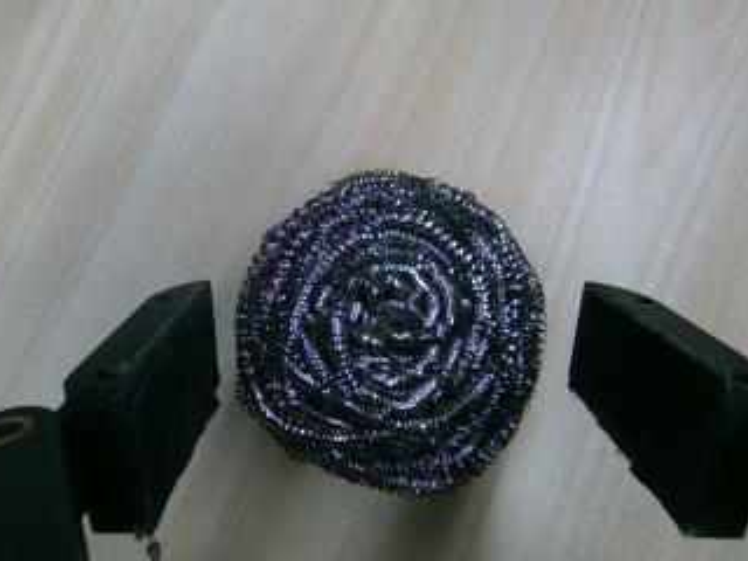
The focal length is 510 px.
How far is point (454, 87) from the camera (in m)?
0.132
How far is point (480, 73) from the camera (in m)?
0.133
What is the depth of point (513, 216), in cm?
12.9
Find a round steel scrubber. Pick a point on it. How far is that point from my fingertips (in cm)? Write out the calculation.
Where the fingertips would meet: at (394, 314), depth ≈ 11.4 cm
Round steel scrubber: at (389, 326), depth ≈ 8.5 cm
Forward = object depth − fingertip depth = 8.5 − 11.4 = -2.9 cm
Right of the fingertips ≈ -0.3 cm
Down from the fingertips ≈ 0.0 cm
Distance = √(forward² + right² + down²) = √((-2.9)² + (-0.3)² + 0.0²) = 2.9 cm
